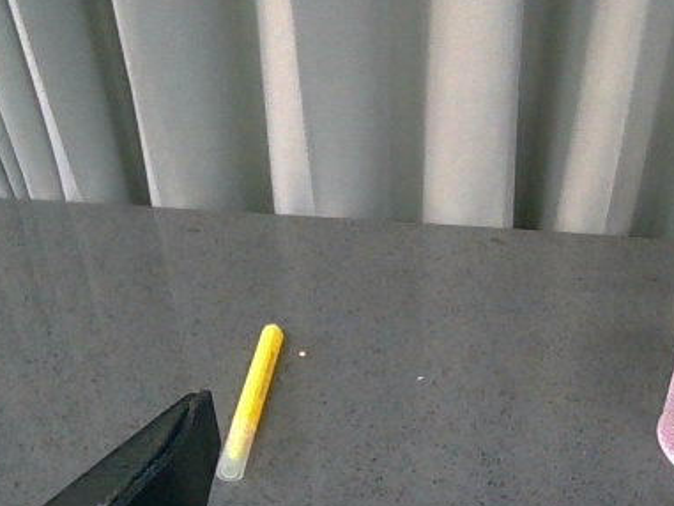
jaw alignment to the yellow marker: Left 121 millimetres; down 227 millimetres.
distance camera to the yellow marker: 408 millimetres.
